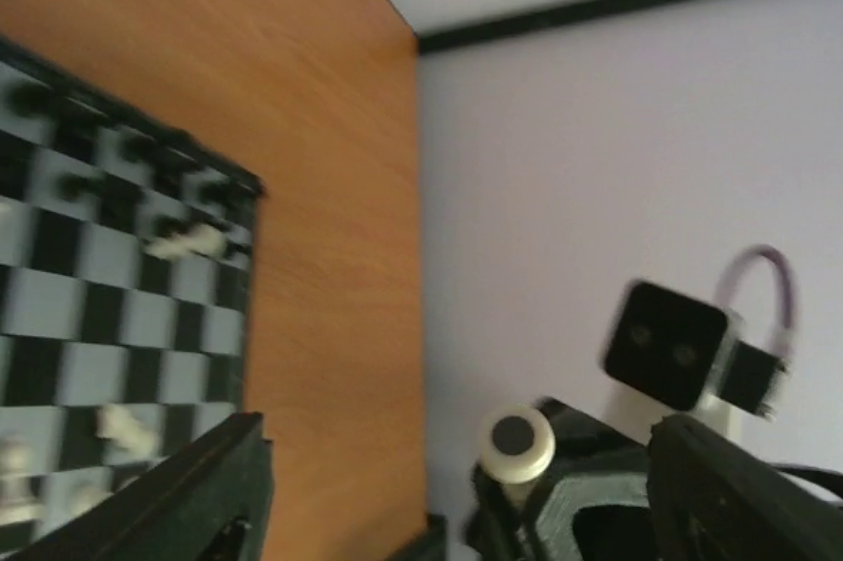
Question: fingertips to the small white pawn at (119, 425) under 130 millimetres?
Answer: No

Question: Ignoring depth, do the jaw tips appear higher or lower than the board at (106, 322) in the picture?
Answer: Lower

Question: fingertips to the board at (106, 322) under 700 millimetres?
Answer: Yes

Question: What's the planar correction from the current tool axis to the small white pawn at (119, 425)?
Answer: 183 millimetres left, then 142 millimetres down

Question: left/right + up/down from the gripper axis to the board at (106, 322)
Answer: 195 millimetres left, then 96 millimetres down

